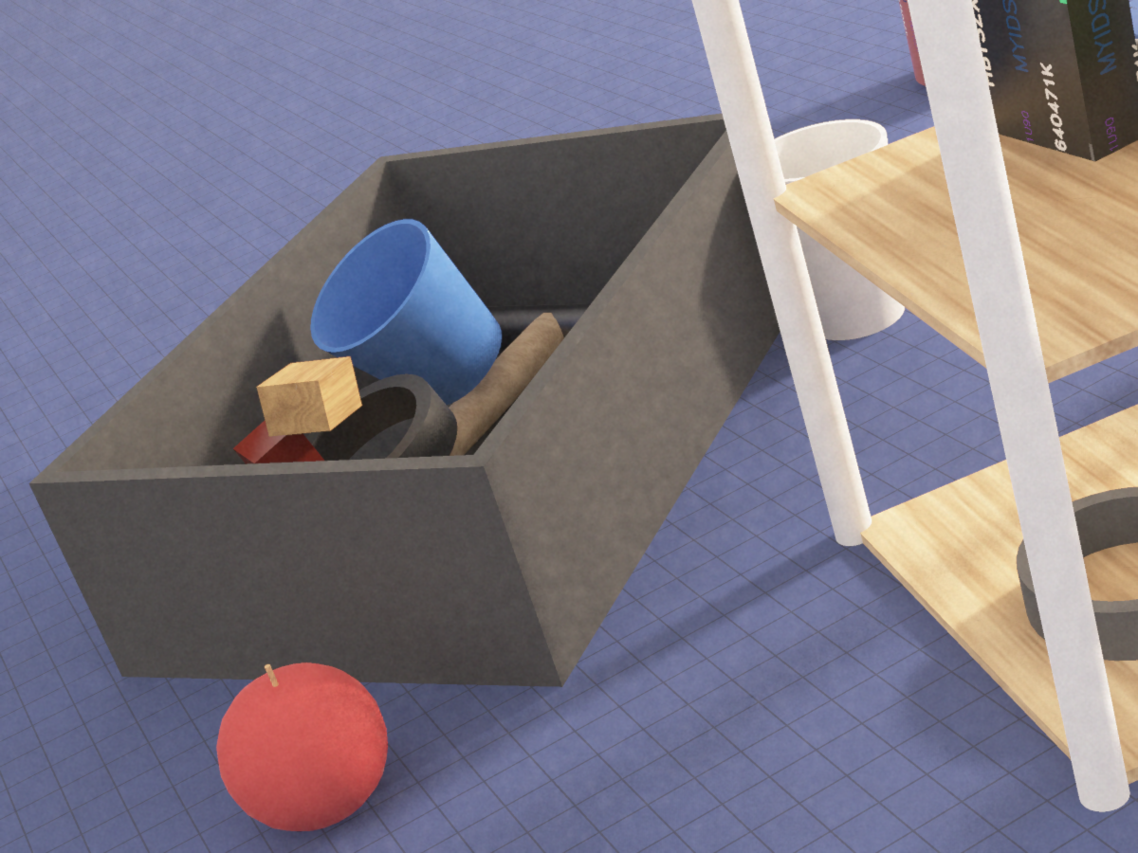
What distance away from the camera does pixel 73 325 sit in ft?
4.94

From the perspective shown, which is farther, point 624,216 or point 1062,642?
point 624,216

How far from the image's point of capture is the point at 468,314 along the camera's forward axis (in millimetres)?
1106

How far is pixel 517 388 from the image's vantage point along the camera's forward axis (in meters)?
1.15

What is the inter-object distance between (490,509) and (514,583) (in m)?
0.04

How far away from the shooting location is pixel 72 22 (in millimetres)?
2477

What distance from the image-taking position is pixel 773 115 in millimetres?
1467

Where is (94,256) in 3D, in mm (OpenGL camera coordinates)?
(-395, 142, -1638)

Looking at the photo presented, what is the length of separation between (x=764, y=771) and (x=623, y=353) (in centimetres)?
24.7

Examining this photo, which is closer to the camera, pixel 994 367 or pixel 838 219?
pixel 994 367

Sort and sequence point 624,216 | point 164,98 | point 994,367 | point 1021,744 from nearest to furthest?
point 994,367 < point 1021,744 < point 624,216 < point 164,98

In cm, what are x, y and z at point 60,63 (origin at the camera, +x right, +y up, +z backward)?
(-59.3, 42.2, -229.4)

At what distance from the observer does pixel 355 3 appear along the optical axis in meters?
2.14

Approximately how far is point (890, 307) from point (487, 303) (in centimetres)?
28.5

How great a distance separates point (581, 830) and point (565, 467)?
0.591 feet

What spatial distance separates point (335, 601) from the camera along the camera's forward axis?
36.53 inches

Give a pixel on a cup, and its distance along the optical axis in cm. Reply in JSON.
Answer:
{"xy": [424, 325], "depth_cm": 108.2}

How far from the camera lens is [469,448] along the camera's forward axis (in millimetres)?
1120
